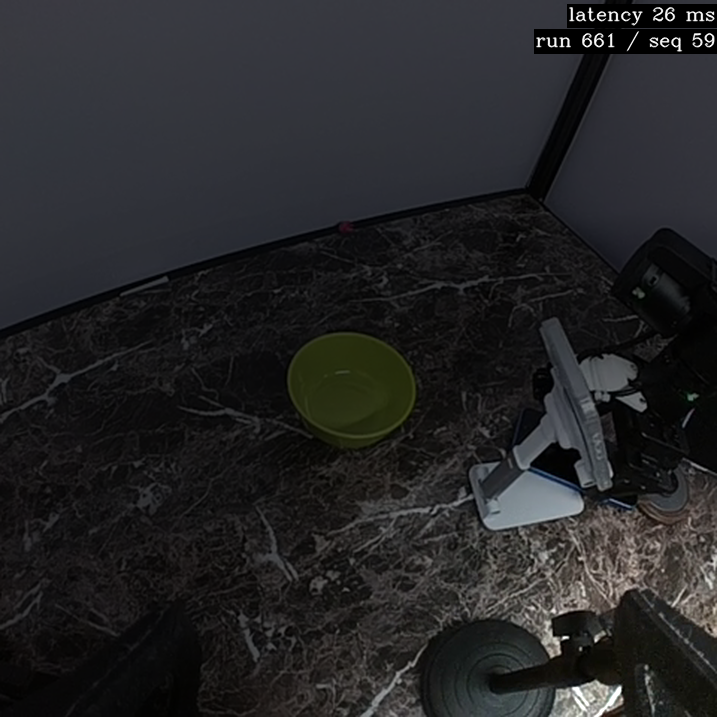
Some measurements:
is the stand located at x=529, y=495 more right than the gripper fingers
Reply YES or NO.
YES

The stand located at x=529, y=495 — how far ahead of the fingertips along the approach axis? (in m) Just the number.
0.308

